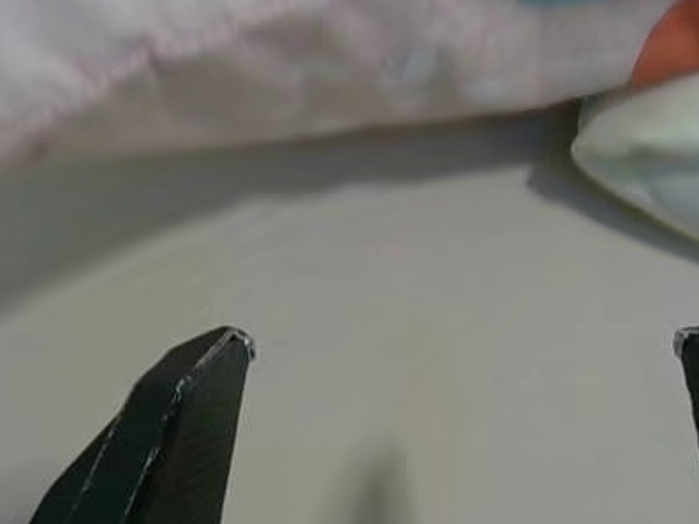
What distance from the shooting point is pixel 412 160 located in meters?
0.282

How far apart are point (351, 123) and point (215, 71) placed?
5.3 cm

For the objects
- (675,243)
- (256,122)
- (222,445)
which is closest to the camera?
(222,445)

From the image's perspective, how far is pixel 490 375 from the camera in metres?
0.241

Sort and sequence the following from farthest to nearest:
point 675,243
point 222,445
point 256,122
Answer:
point 675,243 > point 256,122 > point 222,445

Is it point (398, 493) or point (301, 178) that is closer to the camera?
point (398, 493)

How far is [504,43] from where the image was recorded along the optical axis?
0.205 metres

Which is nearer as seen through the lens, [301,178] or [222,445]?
[222,445]

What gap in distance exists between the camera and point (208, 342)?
102mm

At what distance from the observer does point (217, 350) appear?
99mm

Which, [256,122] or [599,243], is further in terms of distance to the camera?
[599,243]

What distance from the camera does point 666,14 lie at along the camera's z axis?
20.3 centimetres

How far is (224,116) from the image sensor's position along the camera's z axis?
0.200m

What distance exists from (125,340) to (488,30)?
165 millimetres

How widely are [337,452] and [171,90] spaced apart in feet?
0.409

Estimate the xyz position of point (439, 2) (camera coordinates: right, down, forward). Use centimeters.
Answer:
(2.4, -7.0, 19.2)

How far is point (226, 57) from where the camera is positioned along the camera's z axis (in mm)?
183

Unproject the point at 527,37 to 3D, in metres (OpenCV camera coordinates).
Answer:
(0.052, -0.065, 0.205)

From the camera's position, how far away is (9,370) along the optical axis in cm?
26.6

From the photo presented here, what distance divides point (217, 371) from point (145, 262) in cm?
19.1

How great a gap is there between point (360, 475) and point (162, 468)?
0.536ft

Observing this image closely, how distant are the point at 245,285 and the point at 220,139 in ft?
0.239

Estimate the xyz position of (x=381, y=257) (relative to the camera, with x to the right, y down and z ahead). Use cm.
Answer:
(1.2, -0.2, 26.6)
